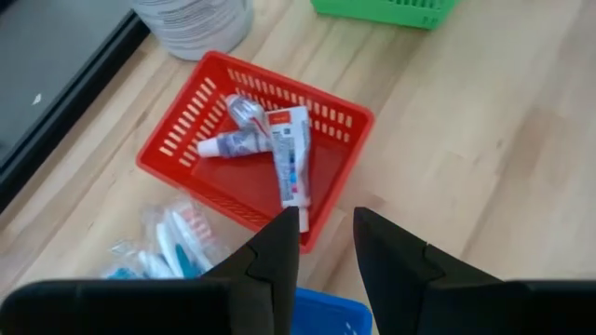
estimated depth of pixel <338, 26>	12.1in.
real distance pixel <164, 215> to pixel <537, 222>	10.6in.
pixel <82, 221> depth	10.8in.
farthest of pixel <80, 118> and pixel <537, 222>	Pixel <80, 118>.
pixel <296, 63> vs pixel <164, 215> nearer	Pixel <164, 215>.
